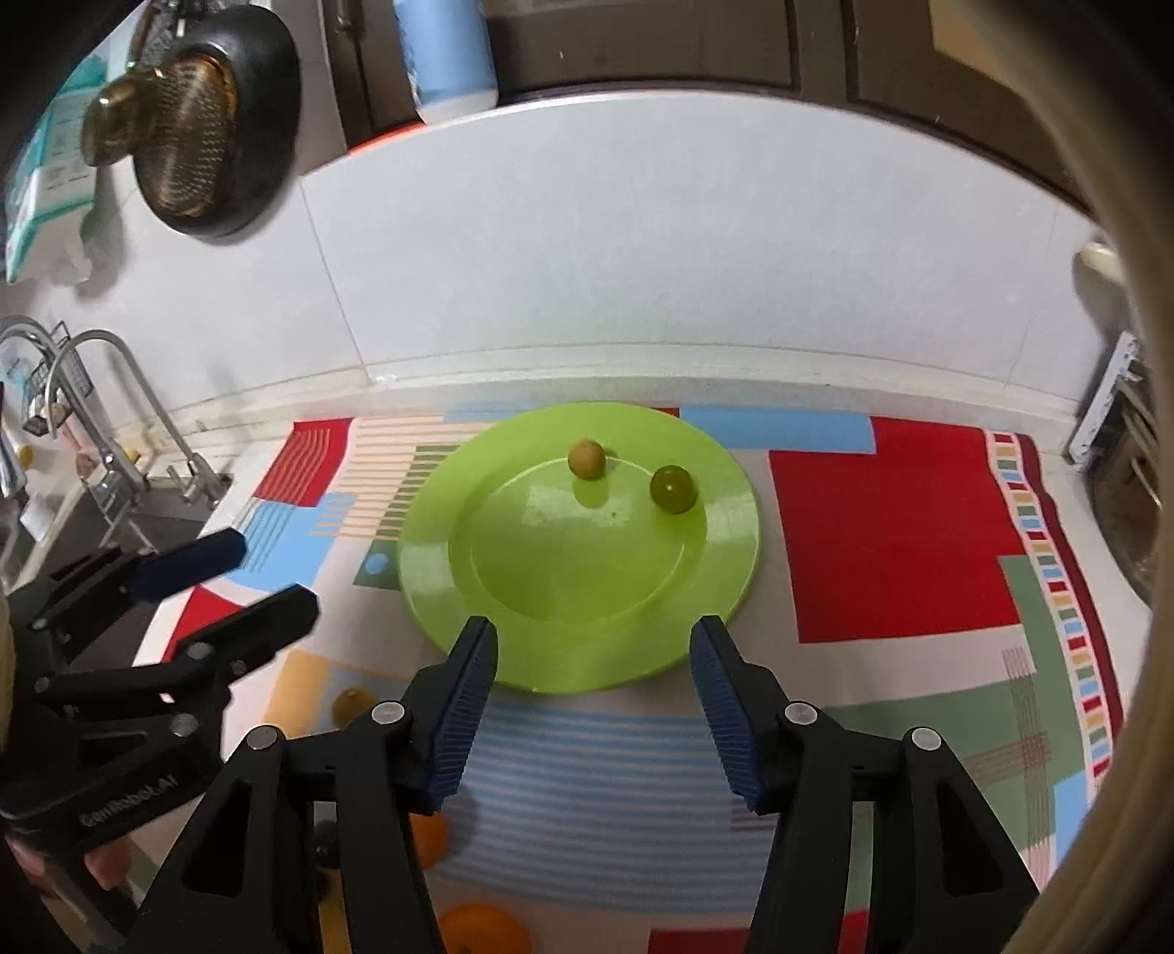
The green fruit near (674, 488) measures 2.8 cm across.
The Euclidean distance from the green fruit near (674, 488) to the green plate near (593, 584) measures 7.4 cm.
